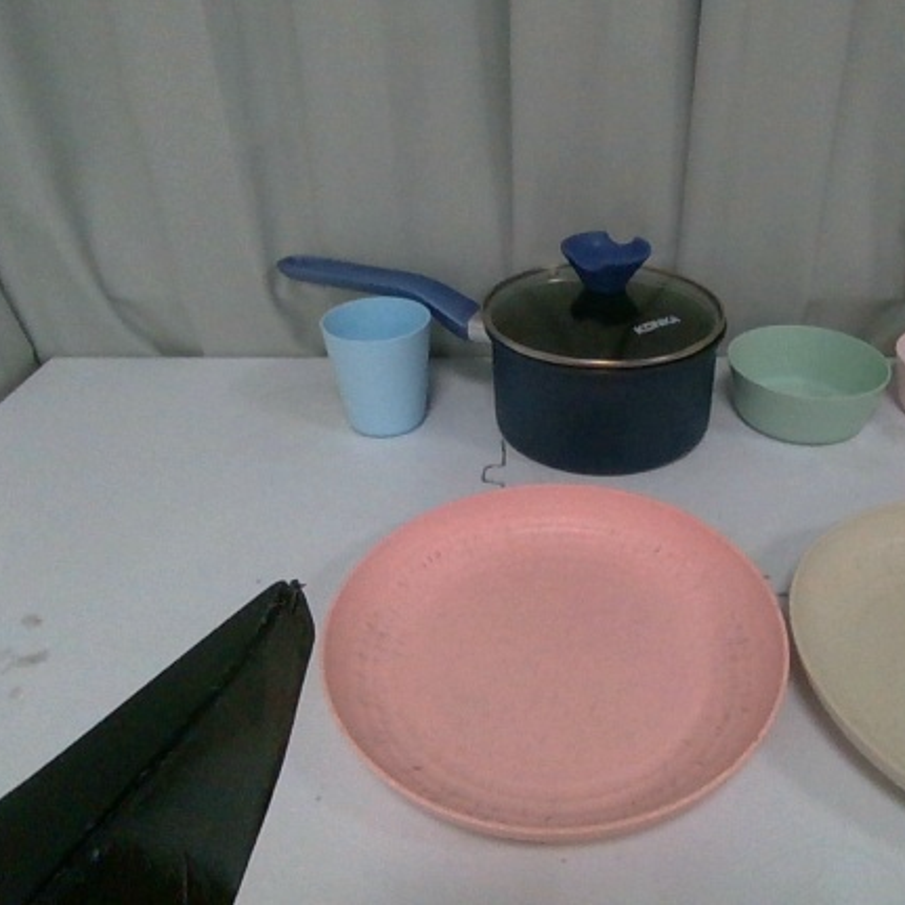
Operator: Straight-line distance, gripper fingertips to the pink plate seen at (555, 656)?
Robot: 34.9cm
